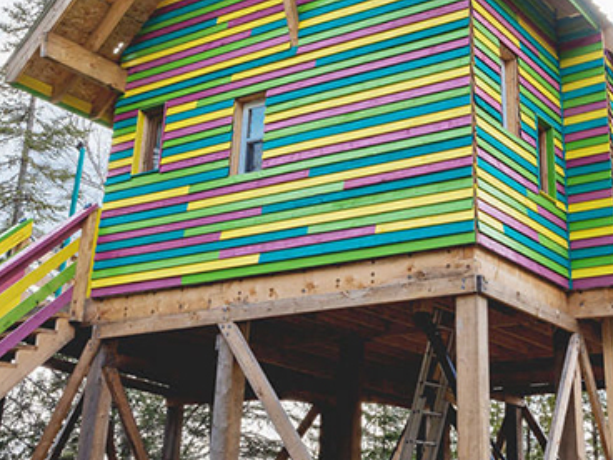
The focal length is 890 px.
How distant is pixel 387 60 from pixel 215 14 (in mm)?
2951

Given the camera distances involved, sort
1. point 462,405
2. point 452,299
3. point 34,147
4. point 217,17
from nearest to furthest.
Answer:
point 462,405, point 452,299, point 217,17, point 34,147

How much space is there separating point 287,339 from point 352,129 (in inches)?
143

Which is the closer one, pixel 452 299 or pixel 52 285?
pixel 452 299

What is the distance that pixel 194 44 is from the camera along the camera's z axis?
11.1m

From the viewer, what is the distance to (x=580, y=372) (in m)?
9.93

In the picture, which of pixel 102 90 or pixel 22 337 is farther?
pixel 102 90

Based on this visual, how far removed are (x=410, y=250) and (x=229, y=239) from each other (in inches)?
92.1

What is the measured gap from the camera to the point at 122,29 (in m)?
11.8

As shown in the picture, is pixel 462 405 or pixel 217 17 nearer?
pixel 462 405

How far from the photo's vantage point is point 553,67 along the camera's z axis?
1036 cm

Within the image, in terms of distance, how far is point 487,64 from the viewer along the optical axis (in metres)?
8.75

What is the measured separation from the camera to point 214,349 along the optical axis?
12198mm

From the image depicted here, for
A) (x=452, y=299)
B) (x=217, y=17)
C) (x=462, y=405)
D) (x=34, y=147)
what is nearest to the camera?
(x=462, y=405)

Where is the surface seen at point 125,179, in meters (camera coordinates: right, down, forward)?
(-2.20, -0.64, 11.15)

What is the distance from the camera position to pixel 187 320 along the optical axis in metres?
9.93

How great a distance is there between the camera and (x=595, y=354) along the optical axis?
35.4 ft

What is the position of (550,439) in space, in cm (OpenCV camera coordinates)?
(238, 202, 863)

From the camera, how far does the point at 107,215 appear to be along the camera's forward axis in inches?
439

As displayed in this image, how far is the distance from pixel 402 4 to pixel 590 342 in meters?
4.54

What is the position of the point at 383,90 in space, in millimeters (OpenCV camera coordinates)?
(794, -1428, 8963)

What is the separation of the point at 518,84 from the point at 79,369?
596 centimetres

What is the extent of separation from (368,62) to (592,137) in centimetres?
291
